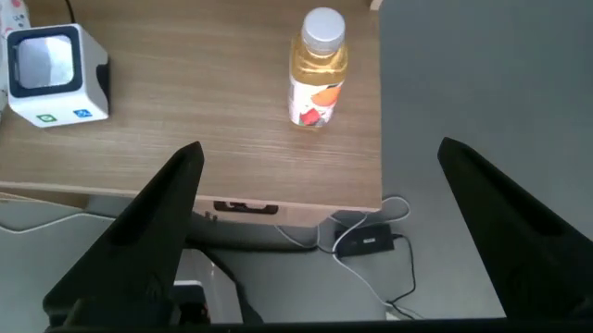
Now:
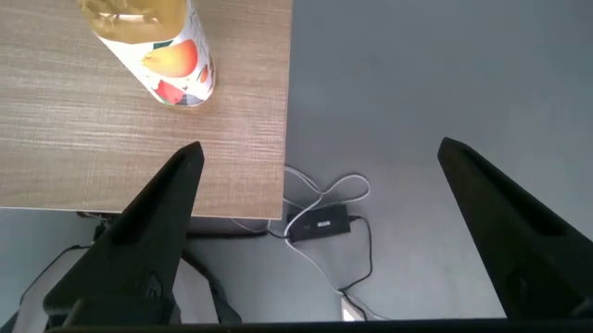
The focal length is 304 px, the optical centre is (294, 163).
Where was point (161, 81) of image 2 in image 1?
[312, 109]
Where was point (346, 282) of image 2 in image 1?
[390, 296]
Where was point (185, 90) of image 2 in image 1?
[322, 115]
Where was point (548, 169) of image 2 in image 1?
[584, 195]
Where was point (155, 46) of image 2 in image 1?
[328, 87]
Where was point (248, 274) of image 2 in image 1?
[300, 286]
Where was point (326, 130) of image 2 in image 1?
hidden
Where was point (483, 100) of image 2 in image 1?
[513, 129]
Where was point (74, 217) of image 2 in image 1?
hidden
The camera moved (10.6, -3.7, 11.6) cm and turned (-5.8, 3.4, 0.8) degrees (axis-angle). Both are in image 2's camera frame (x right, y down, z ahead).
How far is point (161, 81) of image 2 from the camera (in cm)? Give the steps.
In image 1: (312, 109)
Lens distortion: small
Without the rotation = (312, 109) rotated by (5.8, -3.4, -0.8) degrees = (293, 77)
Disparity in x = 293 - 161 = 132 px
Pixels from centre = 293 - 294 = -1 px
Depth = (focal length · move right - pixels from centre · move ahead) / disparity = (304 · 10.6 - (-1) · 11.6) / 132 = (3222.4 - (-11.6)) / 132 = 3234 / 132 = 24.5 cm
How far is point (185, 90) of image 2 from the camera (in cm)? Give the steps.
In image 1: (322, 115)
Lens distortion: small
Without the rotation = (322, 115) rotated by (5.8, -3.4, -0.8) degrees = (303, 83)
Disparity in x = 303 - 185 = 118 px
Pixels from centre = 303 - 294 = 9 px
Depth = (focal length · move right - pixels from centre · move ahead) / disparity = (304 · 10.6 - 9 · 11.6) / 118 = (3222.4 - 104.4) / 118 = 3118 / 118 = 26.4 cm
